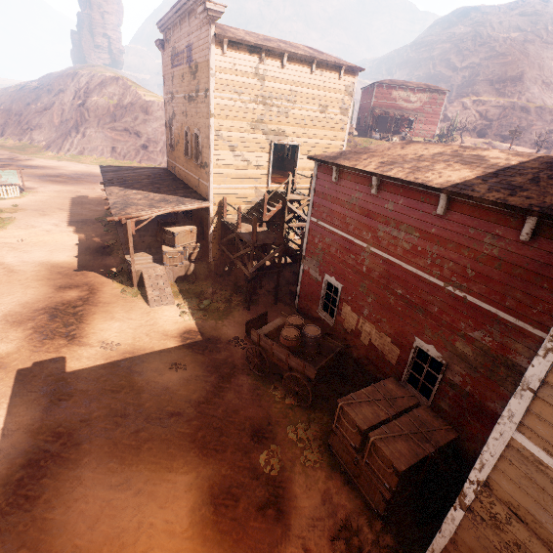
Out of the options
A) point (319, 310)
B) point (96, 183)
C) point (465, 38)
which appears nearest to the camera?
point (319, 310)

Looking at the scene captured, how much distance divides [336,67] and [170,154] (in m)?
12.4

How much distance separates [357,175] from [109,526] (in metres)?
10.6

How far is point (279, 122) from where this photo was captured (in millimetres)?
15485

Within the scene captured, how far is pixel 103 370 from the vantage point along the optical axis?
1066cm

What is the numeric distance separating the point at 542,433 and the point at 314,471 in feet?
20.2

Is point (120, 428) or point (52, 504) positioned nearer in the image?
point (52, 504)

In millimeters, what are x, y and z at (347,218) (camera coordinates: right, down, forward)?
(2268, -1868, 9944)

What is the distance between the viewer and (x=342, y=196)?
32.8 ft

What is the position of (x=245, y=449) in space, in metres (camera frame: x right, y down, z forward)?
(-0.84, 4.71, 8.65)

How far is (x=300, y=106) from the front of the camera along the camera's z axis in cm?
1562

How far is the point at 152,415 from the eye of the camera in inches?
367

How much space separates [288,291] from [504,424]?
13.2 meters

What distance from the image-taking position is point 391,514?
7.46 m

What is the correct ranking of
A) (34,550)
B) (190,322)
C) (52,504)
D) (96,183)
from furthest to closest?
(96,183)
(190,322)
(52,504)
(34,550)

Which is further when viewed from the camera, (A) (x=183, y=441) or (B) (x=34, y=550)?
(A) (x=183, y=441)

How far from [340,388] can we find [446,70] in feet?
262

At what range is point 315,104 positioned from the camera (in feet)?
52.2

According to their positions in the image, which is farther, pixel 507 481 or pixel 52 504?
pixel 52 504

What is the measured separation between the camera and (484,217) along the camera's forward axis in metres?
6.38

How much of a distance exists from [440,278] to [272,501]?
21.7 feet

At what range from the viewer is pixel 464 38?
6578cm

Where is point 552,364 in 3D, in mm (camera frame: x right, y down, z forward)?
(2926, 935, 3324)
